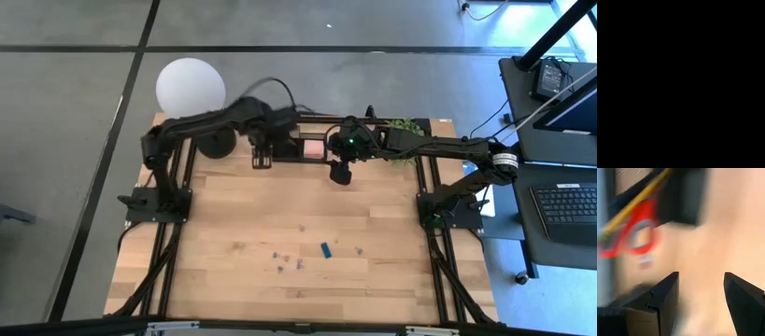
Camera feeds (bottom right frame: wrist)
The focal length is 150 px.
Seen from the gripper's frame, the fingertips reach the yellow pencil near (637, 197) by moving 74mm to the left, 58mm up and 105mm forward.
